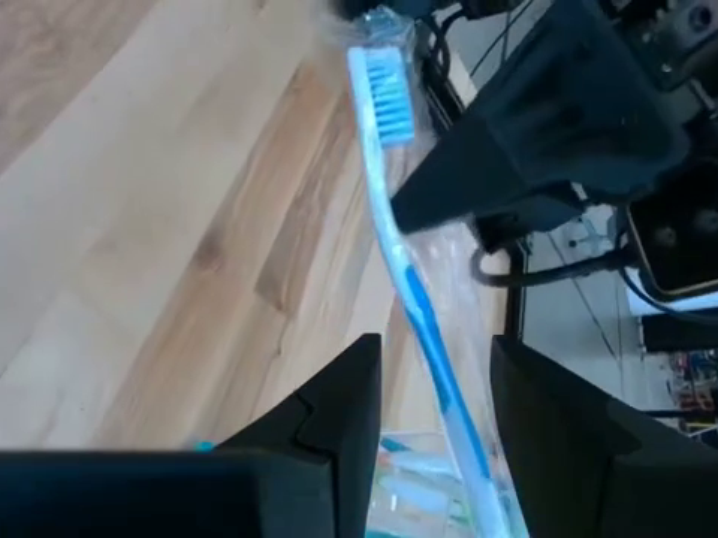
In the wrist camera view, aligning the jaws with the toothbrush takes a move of 1.5 cm to the left and 6.3 cm up.
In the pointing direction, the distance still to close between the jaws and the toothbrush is 7.2 cm.
